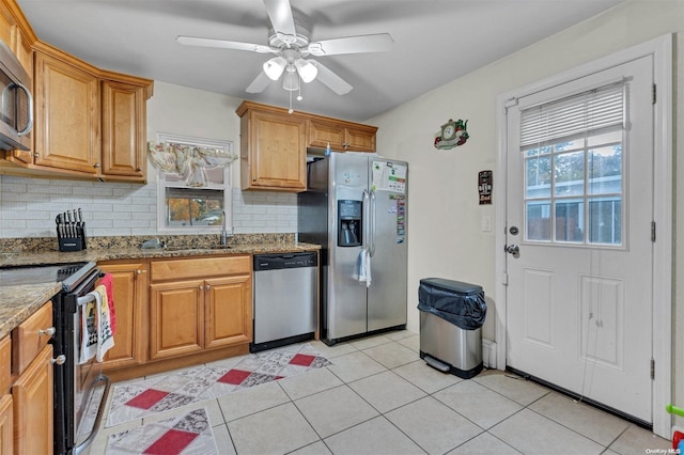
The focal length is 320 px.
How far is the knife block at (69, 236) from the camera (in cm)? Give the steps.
Edge pixels: (57, 237), (85, 237)
Actual span ≈ 22.5 cm
Span in pixels = 85 - 57 = 28 px
Distance = focal length × actual span / span in pixels = 320 × 22.5 / 28 = 257.1 cm
